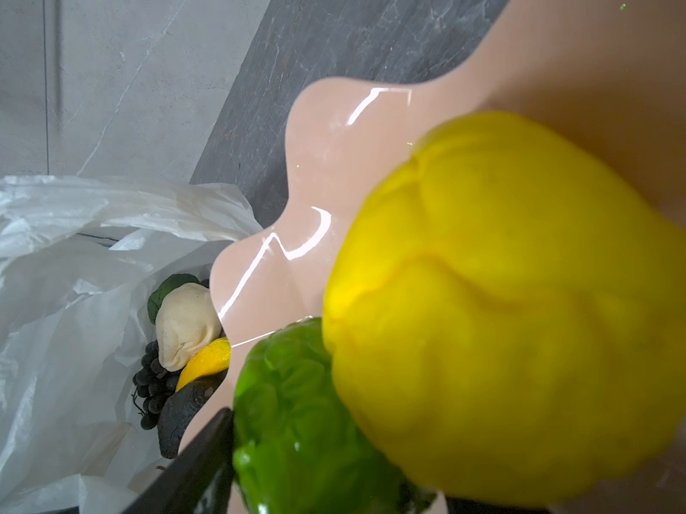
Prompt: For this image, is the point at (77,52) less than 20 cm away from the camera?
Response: No.

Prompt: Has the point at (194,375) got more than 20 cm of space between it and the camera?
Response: Yes.

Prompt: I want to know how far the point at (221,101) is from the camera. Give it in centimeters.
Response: About 50.3 cm.

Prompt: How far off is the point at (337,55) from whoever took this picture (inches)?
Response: About 8.9 in.

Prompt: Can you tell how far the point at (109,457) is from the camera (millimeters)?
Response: About 283 mm.

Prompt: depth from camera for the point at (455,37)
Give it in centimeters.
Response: About 14.4 cm.

